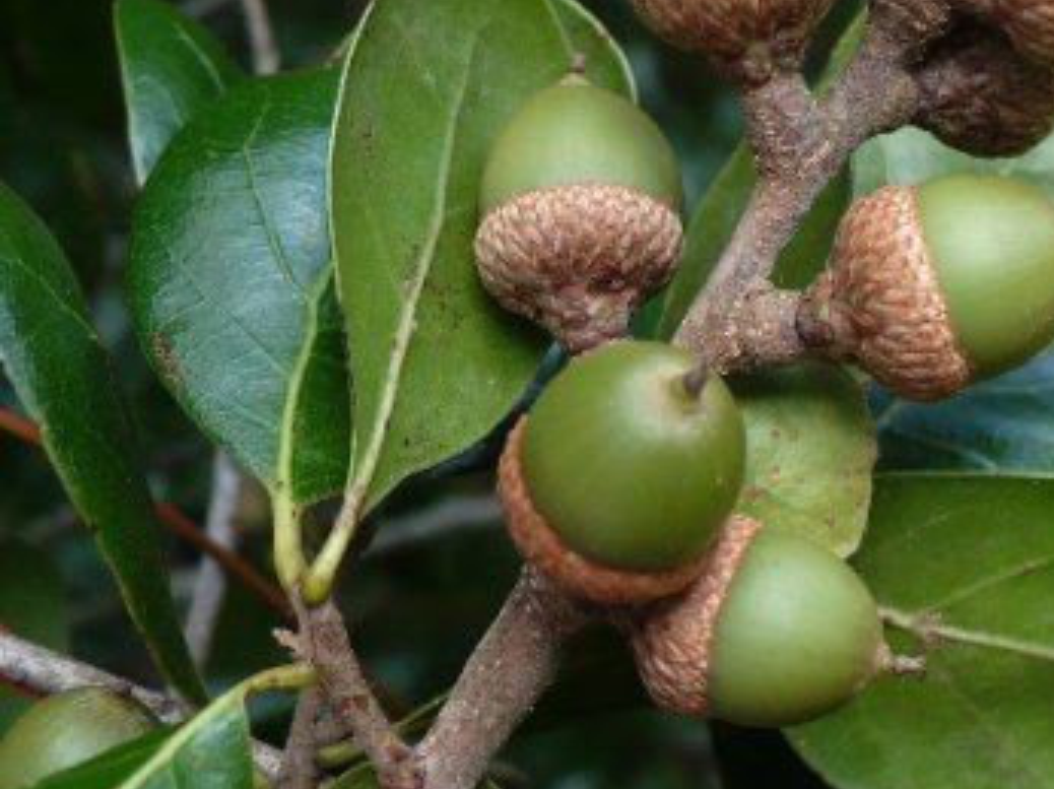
The distance between the lens and the acorn cap at (568, 555) is 177 millimetres.
